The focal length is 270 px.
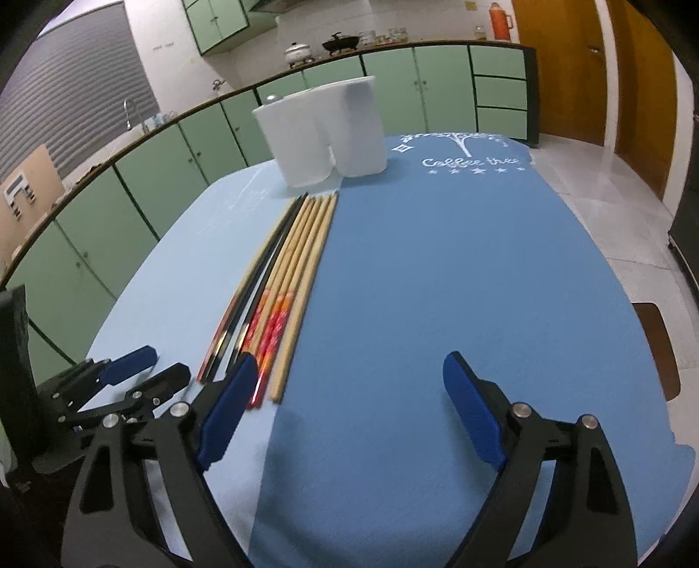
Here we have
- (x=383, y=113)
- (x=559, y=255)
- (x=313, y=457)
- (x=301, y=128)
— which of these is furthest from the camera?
(x=383, y=113)

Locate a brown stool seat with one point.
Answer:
(655,344)

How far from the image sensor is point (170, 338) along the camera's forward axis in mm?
202

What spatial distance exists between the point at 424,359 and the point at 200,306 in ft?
0.65

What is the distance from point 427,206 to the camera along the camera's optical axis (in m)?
0.24

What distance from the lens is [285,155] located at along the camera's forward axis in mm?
307

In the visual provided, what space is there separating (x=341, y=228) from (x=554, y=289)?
188 millimetres

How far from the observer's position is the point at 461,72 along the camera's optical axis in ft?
3.98

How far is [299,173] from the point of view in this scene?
32.6cm

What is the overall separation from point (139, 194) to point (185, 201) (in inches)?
12.97

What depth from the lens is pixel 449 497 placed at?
87 millimetres

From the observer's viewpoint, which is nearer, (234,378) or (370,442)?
(234,378)

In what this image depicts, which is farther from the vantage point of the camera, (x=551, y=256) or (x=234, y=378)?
(x=551, y=256)

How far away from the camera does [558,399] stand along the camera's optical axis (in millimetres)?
100

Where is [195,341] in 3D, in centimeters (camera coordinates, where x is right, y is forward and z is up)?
(-12.8, 19.2, -4.5)

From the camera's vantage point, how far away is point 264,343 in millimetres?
170

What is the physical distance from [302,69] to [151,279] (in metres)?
2.02

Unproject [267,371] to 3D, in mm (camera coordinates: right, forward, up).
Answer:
(-51, 155, -53)
